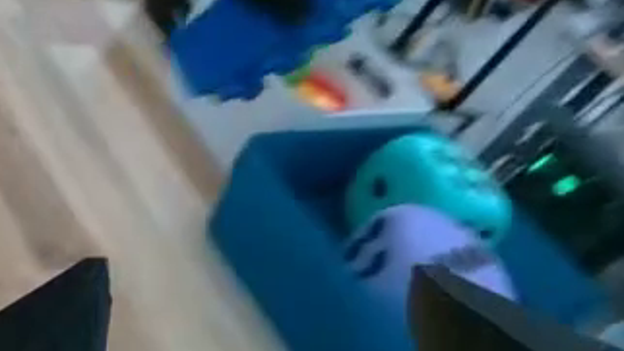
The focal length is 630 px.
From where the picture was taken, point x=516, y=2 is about 369.6 cm away.
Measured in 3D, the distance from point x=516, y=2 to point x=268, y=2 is 381.0 cm.
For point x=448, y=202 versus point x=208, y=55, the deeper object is point x=448, y=202.
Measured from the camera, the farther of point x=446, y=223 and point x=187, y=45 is point x=446, y=223.
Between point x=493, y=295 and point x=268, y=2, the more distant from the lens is point x=268, y=2.
